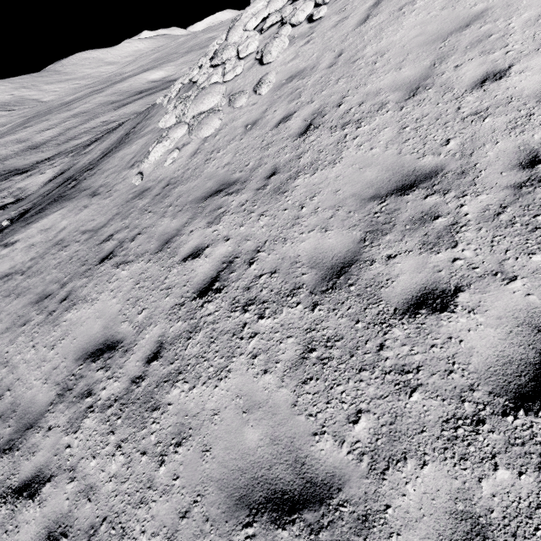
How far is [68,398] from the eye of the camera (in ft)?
15.2

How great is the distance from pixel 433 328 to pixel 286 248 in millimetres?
2341

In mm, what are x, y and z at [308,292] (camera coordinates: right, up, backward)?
(532, -298, -3738)

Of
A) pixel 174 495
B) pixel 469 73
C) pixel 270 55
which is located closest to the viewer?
pixel 174 495

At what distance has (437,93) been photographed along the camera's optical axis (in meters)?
4.80

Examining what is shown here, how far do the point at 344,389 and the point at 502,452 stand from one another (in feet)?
4.21

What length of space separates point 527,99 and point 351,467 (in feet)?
17.8

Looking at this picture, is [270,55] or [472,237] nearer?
[472,237]

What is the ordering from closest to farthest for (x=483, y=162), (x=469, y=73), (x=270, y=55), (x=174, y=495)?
(x=174, y=495), (x=483, y=162), (x=469, y=73), (x=270, y=55)

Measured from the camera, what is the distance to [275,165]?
601 cm

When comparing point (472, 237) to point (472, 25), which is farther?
point (472, 25)

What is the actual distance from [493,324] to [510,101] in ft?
11.9

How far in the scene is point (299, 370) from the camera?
10.4 ft

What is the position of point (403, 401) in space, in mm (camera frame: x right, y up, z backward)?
(1270, -1246, -2580)

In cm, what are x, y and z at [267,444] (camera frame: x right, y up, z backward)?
(-3, -185, -288)

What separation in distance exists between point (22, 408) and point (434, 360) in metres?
6.83

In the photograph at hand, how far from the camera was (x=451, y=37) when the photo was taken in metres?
5.38

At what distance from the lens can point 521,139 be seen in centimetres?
365

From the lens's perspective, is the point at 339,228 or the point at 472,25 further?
the point at 472,25

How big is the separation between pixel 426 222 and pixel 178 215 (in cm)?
539

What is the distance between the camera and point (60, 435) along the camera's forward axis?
13.9 ft

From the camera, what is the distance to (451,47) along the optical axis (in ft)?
17.2

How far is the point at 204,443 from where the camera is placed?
125 inches
